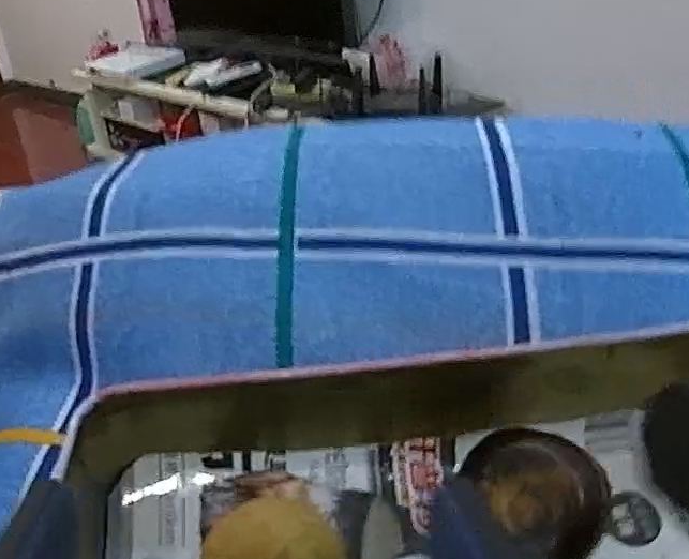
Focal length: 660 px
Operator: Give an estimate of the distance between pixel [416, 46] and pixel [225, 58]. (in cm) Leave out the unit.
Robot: 60.7
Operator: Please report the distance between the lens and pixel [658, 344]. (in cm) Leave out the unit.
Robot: 17.1
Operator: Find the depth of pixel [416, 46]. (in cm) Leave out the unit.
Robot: 159.3
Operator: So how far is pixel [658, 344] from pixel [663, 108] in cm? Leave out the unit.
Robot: 124.9
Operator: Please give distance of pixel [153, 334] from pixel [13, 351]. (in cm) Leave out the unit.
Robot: 6.7
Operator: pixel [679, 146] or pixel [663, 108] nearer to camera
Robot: pixel [679, 146]
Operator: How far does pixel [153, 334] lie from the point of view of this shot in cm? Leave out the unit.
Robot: 22.2
